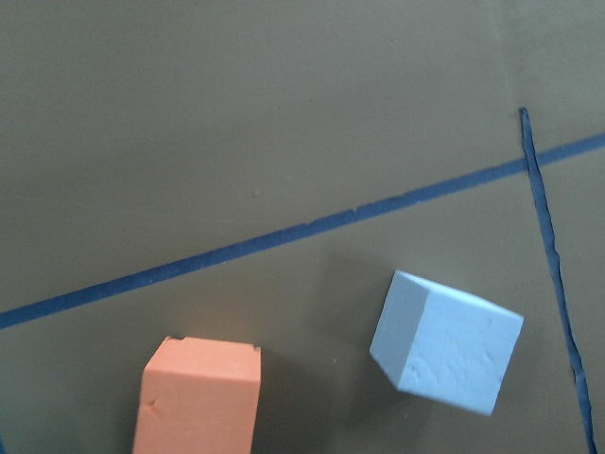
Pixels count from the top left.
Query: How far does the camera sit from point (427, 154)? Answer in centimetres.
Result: 30.2 centimetres
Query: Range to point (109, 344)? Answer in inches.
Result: 11.2 inches
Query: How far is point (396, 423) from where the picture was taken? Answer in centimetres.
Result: 31.2 centimetres
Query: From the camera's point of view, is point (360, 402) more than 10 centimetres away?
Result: Yes
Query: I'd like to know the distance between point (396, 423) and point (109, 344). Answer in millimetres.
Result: 204 millimetres
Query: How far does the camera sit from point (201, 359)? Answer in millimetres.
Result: 254 millimetres
